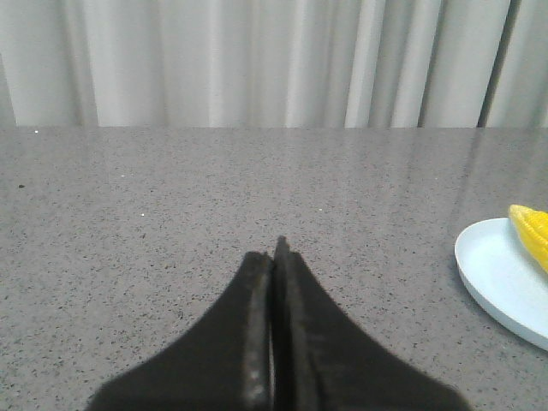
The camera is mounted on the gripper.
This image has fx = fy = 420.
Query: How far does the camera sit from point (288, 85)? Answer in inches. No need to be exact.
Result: 28 in
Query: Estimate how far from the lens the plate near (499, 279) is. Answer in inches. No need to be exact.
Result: 15 in
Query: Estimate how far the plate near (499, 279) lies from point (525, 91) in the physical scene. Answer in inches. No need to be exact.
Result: 20 in
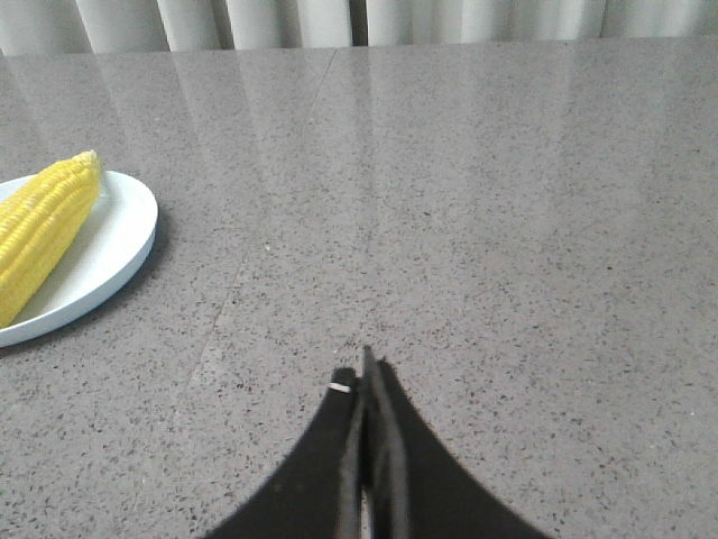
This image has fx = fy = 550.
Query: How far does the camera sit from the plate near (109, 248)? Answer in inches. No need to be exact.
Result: 15 in
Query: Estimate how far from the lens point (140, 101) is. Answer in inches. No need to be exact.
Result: 24 in
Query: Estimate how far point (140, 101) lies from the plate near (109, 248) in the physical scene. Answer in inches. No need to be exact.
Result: 11 in
